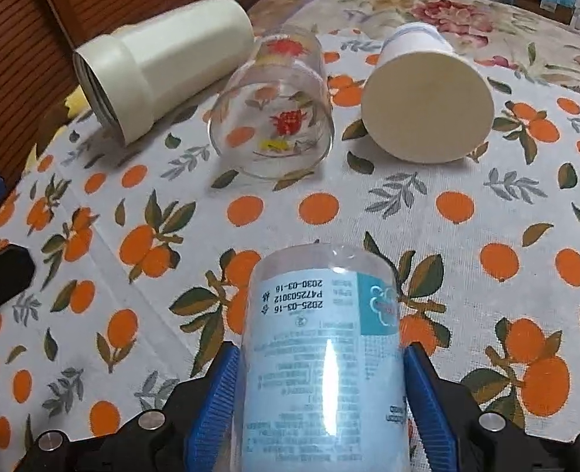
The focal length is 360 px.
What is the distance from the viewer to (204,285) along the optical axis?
0.581 feet

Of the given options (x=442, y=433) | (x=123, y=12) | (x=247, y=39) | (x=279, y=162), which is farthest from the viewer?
(x=123, y=12)

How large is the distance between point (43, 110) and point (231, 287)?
2.655 feet

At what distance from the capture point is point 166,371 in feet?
0.507

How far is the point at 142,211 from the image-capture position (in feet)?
0.715

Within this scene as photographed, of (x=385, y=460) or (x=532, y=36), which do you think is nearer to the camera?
(x=385, y=460)

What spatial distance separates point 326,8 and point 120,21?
0.582m

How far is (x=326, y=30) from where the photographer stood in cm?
83.2

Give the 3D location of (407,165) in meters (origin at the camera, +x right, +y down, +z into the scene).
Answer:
(0.066, -0.041, 0.196)

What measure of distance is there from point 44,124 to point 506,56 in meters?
1.006

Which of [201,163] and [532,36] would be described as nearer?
[201,163]

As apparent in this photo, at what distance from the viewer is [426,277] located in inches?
6.15

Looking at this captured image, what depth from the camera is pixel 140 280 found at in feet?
0.615

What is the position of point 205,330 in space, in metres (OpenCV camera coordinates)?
(-0.040, 0.044, 0.163)

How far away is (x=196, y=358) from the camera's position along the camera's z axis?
0.511ft

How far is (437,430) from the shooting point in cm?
7.3

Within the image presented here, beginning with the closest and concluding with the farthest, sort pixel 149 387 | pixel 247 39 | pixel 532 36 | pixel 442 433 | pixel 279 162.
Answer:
pixel 442 433 < pixel 149 387 < pixel 279 162 < pixel 247 39 < pixel 532 36

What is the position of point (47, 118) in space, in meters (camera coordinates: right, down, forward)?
(-0.390, -0.192, 0.460)

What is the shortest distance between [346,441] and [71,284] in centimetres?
19.5

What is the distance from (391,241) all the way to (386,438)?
10.4 centimetres

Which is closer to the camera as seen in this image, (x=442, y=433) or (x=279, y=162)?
(x=442, y=433)

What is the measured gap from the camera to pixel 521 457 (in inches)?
2.10

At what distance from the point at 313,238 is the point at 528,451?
0.456 ft
